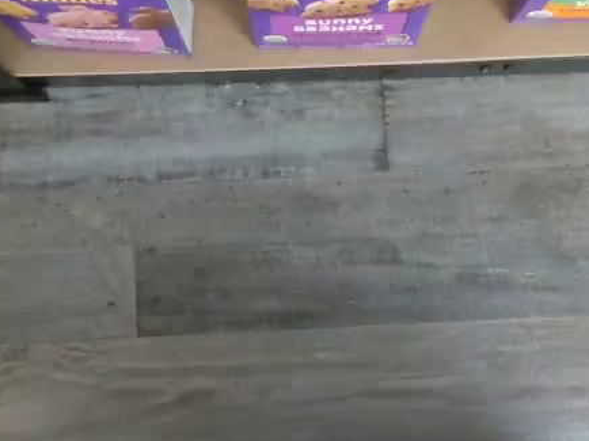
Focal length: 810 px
[request] Find the distance between point (101, 229) and the camera.
A. 76.4 cm
B. 161.8 cm
[reply] A
[request] Tell me how far into the scene point (265, 349) sits, measured from the camera.
A. 74.7 cm
B. 115.6 cm
[reply] A
[request] Find the depth of point (284, 428).
A. 159.9 cm
B. 346.4 cm
C. 73.8 cm
[reply] C
[request] camera to point (164, 78) distance pls
A. 49.6 cm
B. 77.7 cm
[reply] B
[request] Give me the range from the camera to point (440, 102).
A. 120.2 cm
B. 77.3 cm
[reply] B
[request] depth of point (513, 372)
A. 74.0 cm
B. 148.9 cm
C. 18.2 cm
D. 36.7 cm
[reply] A
[request] How far from the camera would you say point (501, 314) is?
A. 74.6 cm
B. 131.4 cm
[reply] A
